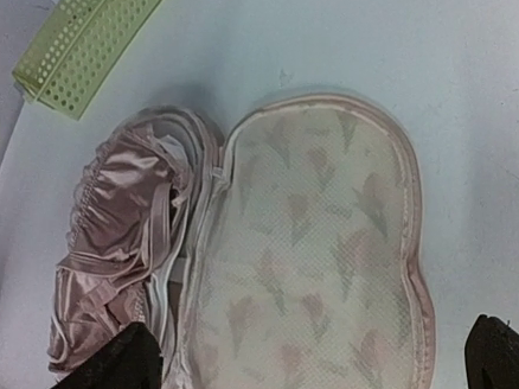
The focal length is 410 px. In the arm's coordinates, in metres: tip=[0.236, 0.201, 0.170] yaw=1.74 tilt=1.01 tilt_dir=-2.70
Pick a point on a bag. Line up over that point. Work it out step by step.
Bag: at (309, 260)
Where the gripper would land: (427, 339)
Gap right in the image ~ -0.084 m
Gap up in the image ~ 0.066 m
Image right, in the arm's axes = (cos(yaw), sin(yaw)) = (cos(1.74), sin(1.74)) = (-0.168, 0.986)
Image up, in the arm's axes = (-sin(yaw), cos(yaw)) = (-0.986, -0.168)
Move = gap right * image right + gap up * image up = -0.084 * (-0.168, 0.986) + 0.066 * (-0.986, -0.168) = (-0.051, -0.094) m
Target = tip + move = (0.236, 0.201) + (-0.051, -0.094) = (0.185, 0.107) m
Length of the move = sqrt((-0.051)**2 + (-0.094)**2) = 0.107 m
Lined up to begin with (within 0.02 m)? 0.107 >= 0.02, so no
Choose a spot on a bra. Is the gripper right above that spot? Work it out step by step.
Bra: at (120, 224)
Where the gripper would land: (427, 339)
Gap right in the image ~ -0.248 m
Gap up in the image ~ 0.097 m
Image right, in the arm's axes = (cos(yaw), sin(yaw)) = (cos(1.74), sin(1.74)) = (-0.168, 0.986)
Image up, in the arm's axes = (-sin(yaw), cos(yaw)) = (-0.986, -0.168)
Move = gap right * image right + gap up * image up = -0.248 * (-0.168, 0.986) + 0.097 * (-0.986, -0.168) = (-0.054, -0.261) m
Target = tip + move = (0.236, 0.201) + (-0.054, -0.261) = (0.182, -0.060) m
Length of the move = sqrt((-0.054)**2 + (-0.261)**2) = 0.267 m
Lined up (within 0.02 m)? 0.267 >= 0.02, so no
